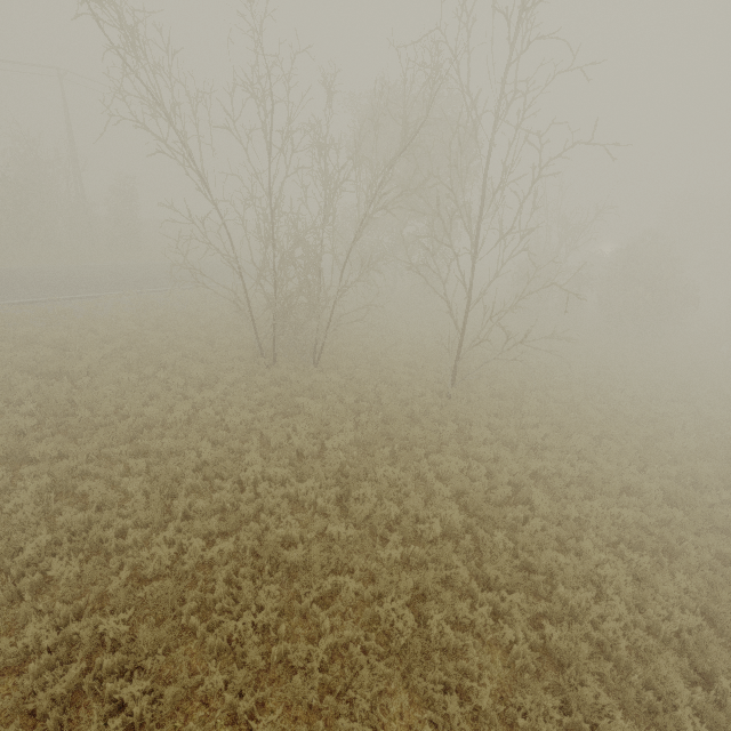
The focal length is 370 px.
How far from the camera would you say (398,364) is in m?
16.6

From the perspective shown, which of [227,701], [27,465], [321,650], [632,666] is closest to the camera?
[227,701]

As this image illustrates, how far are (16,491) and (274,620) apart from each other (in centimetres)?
656

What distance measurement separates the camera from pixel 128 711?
522cm

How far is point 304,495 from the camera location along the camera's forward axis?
31.2ft

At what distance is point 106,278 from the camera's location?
22.8 m

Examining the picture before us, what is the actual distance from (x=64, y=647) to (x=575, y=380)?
2057 centimetres

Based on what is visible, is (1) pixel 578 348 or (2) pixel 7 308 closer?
(2) pixel 7 308

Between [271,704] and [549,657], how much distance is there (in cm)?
505

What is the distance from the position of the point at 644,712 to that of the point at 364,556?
541cm

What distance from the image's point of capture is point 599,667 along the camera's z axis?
6312mm

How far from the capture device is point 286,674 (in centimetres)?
606

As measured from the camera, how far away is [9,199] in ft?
79.7

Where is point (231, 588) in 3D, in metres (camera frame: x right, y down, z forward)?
(-2.47, 4.11, 6.73)

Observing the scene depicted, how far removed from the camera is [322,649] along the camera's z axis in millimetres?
6051

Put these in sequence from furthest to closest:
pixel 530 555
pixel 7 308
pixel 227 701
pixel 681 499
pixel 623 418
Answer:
pixel 7 308, pixel 623 418, pixel 681 499, pixel 530 555, pixel 227 701

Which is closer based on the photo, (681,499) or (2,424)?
(2,424)

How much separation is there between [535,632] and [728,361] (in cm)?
2771

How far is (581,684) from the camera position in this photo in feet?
20.9

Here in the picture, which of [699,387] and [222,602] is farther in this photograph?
[699,387]

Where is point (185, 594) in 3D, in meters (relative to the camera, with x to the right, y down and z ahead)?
(-3.29, 4.19, 6.68)
